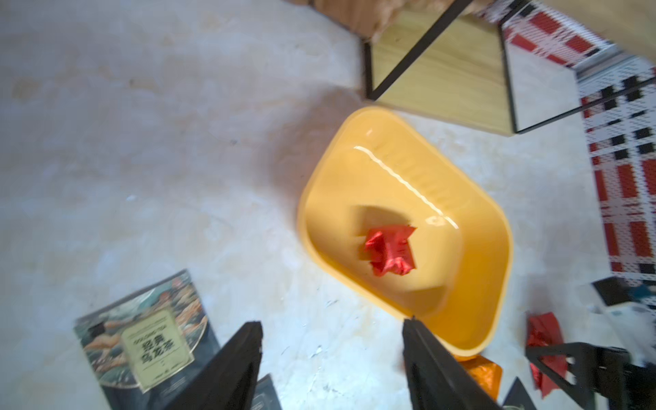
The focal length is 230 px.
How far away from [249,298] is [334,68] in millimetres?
269

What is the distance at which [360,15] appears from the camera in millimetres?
259

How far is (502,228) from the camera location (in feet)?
0.904

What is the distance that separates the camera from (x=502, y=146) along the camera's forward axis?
390 mm

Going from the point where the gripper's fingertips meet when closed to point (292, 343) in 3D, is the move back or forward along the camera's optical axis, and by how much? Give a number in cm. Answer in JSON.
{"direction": "forward", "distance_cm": 13.6}

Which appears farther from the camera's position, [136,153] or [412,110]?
[412,110]

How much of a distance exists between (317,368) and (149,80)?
311 mm

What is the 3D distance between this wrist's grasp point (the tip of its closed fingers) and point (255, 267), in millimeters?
153

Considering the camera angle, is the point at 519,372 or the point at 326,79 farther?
the point at 519,372

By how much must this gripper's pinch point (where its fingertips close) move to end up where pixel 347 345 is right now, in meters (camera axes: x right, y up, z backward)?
(0.019, -0.096, -0.155)

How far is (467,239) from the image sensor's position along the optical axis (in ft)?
1.037

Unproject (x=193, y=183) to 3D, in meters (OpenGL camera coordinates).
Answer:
(-0.130, 0.017, -0.219)

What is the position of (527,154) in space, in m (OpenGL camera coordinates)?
(0.355, 0.080, -0.412)

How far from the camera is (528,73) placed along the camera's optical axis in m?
0.454

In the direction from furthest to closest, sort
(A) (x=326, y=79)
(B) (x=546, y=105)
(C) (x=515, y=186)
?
(B) (x=546, y=105), (C) (x=515, y=186), (A) (x=326, y=79)

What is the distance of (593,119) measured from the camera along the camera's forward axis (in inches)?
20.14

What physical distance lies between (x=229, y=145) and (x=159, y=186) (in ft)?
0.233

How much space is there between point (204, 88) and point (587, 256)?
67.9 centimetres

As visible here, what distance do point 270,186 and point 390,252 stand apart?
0.145m

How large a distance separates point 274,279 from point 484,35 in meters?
0.500

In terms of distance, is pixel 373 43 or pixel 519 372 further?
pixel 519 372

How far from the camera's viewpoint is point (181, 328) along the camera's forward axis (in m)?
0.200

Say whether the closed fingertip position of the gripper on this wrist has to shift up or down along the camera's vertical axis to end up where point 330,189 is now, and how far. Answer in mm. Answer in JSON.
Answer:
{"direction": "up", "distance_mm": 65}

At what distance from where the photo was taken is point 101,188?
0.195 meters

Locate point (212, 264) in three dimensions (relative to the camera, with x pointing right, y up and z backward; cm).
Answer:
(-11.1, -5.4, -21.6)

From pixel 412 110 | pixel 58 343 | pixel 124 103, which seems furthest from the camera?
pixel 412 110

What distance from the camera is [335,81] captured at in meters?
0.290
